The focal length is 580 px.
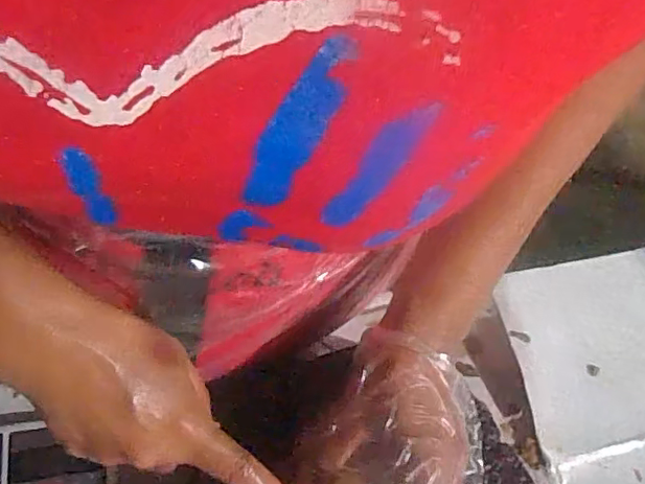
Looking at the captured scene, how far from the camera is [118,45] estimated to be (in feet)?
0.506

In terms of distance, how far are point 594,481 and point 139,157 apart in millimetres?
419

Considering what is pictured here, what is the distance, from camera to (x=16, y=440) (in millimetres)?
375

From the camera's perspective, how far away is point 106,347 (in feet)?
0.846

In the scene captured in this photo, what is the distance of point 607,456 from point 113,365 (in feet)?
1.238

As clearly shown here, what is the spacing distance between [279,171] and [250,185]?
0.41 inches

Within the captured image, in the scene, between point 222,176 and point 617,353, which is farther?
point 617,353

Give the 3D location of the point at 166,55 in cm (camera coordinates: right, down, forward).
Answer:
(-4.1, -4.7, 15.6)

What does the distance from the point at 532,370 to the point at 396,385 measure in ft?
0.606

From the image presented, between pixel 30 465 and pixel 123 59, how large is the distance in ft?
1.092

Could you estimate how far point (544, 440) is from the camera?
1.460 ft

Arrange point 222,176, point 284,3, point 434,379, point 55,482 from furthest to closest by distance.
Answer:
point 55,482
point 434,379
point 222,176
point 284,3

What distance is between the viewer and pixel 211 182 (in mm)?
183

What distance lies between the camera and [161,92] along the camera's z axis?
161 millimetres

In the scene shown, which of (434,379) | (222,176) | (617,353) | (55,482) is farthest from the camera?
(617,353)

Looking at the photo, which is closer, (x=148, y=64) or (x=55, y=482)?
(x=148, y=64)

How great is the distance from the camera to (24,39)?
148 millimetres

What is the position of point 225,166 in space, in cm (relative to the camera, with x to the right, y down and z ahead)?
(-3.0, -2.1, 17.9)

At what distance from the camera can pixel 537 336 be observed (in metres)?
0.471

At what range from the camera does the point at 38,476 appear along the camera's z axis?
36.6 centimetres

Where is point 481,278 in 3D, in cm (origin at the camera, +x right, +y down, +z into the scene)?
(8.3, 2.2, 32.8)

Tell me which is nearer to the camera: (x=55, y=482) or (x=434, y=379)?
(x=434, y=379)

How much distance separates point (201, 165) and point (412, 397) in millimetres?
196
